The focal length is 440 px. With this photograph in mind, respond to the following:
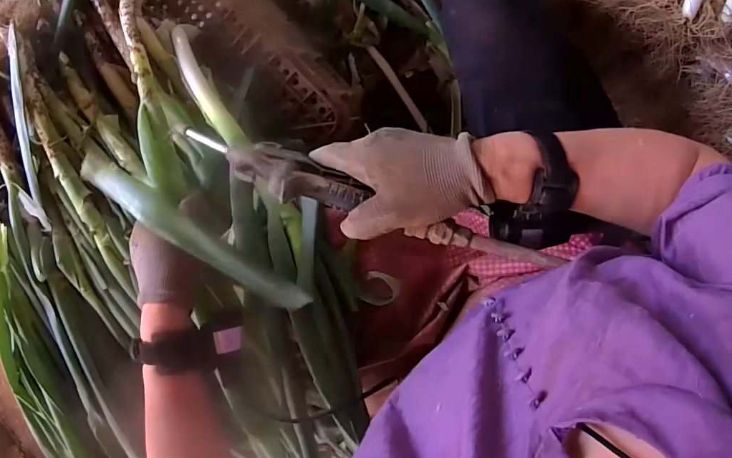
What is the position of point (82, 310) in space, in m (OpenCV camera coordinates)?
(-0.393, 0.122, 0.520)

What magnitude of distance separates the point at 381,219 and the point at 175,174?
0.809 feet

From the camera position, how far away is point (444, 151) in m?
0.308

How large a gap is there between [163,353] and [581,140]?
0.371 meters

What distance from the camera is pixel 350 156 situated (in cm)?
33.6

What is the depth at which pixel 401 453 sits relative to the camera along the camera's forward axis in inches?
10.76

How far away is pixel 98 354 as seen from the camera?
1.702 feet

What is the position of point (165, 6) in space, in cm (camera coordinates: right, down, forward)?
(-32.6, -38.6, 62.9)

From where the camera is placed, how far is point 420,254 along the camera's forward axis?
0.475 meters

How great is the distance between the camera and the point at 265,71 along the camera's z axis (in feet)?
2.043

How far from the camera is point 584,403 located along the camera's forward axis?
0.647 ft

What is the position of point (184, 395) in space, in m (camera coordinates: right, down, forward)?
(-0.142, 0.139, 0.322)

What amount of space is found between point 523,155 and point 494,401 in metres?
0.163

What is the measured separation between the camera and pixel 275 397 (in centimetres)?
41.2

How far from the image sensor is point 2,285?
1.579 ft

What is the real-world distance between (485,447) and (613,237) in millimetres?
283
